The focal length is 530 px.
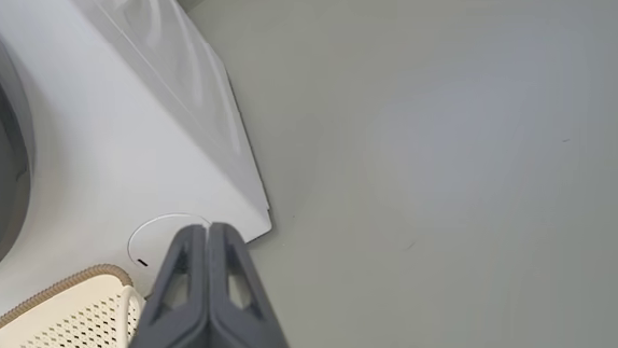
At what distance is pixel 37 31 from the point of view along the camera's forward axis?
0.379m

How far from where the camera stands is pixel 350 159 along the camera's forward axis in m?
0.650

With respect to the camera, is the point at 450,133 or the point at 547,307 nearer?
the point at 547,307

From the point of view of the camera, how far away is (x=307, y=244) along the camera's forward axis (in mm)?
600

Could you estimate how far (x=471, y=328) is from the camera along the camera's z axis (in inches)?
18.47

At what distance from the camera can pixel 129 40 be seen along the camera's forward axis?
44.9cm

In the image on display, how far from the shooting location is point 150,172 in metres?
0.503

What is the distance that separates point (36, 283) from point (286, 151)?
35.4 centimetres

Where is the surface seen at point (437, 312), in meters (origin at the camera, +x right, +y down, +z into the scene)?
(0.105, 0.118, 0.490)

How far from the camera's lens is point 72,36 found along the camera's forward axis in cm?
39.0

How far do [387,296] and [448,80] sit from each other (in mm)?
276

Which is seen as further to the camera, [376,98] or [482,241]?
[376,98]

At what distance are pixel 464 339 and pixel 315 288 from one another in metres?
0.149

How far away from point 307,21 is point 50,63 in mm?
563

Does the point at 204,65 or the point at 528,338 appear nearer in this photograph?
the point at 528,338

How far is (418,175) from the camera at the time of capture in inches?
23.26

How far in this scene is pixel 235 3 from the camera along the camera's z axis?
1.065m

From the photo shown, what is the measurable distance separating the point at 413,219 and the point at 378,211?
1.52 inches

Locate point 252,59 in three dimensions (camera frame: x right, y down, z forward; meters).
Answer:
(-0.097, -0.194, 0.901)

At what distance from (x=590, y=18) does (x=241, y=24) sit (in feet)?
1.885

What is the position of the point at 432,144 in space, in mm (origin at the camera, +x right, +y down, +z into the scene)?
(126, -31, 607)
